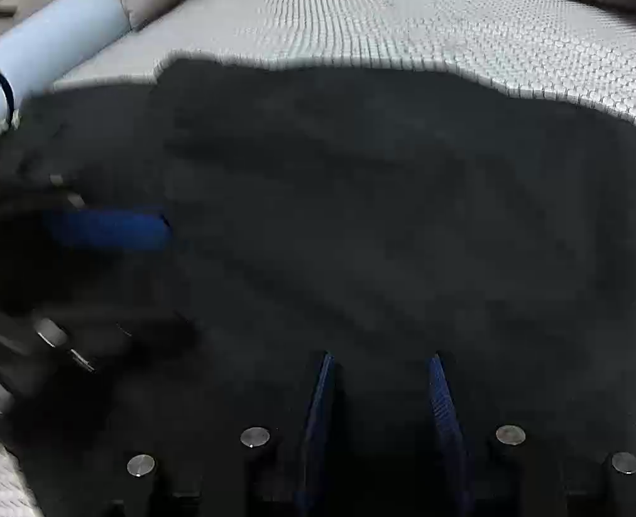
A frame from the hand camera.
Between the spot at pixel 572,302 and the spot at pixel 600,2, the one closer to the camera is the spot at pixel 572,302.
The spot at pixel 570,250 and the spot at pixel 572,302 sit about 0.9 inches from each other.
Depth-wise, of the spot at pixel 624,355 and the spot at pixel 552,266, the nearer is the spot at pixel 624,355.
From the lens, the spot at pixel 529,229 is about 5.3 inches away.
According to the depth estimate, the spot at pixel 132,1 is 22.0 inches from the camera.
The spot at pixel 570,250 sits 5.0 inches from the camera.
